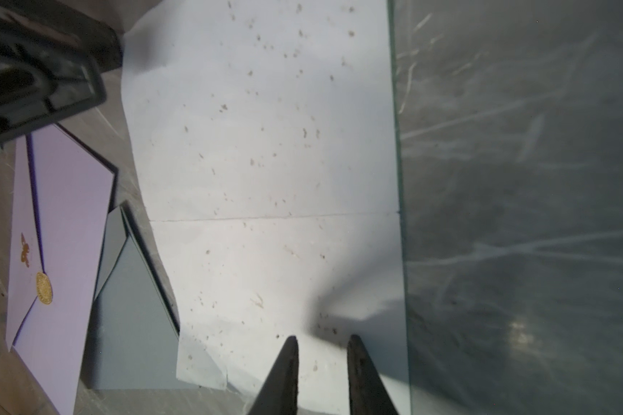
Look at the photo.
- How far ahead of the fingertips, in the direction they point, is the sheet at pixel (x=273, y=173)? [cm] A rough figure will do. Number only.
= 3
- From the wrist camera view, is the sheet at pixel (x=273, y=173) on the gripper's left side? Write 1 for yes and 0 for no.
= 1
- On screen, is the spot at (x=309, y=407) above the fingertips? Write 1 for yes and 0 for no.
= 0
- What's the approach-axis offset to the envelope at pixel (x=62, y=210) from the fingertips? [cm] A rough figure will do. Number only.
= 8
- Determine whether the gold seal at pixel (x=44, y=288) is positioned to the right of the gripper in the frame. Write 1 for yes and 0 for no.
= 0
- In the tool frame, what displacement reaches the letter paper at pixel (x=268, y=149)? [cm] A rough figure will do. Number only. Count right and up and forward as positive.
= (-2, 7, 3)
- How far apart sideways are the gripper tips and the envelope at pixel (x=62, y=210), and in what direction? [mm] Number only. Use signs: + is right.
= -177
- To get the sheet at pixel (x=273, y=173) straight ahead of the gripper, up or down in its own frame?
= up
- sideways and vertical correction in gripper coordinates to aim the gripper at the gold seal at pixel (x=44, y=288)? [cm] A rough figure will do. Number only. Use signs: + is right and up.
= (-21, -4)
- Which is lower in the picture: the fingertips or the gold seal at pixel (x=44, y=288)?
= the fingertips
